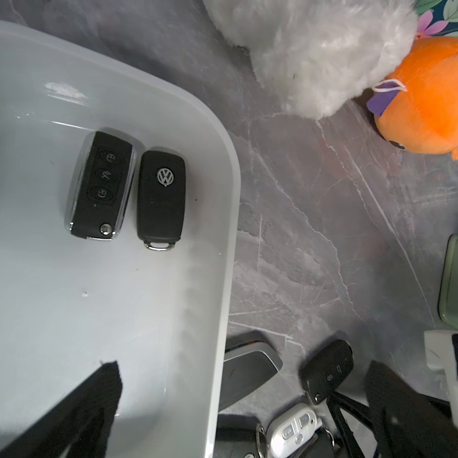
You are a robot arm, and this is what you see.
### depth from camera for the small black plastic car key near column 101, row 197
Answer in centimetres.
The small black plastic car key near column 101, row 197 lies at roughly 16.9 cm from the camera.

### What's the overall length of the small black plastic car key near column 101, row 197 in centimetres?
The maximum extent of the small black plastic car key near column 101, row 197 is roughly 6.7 cm.

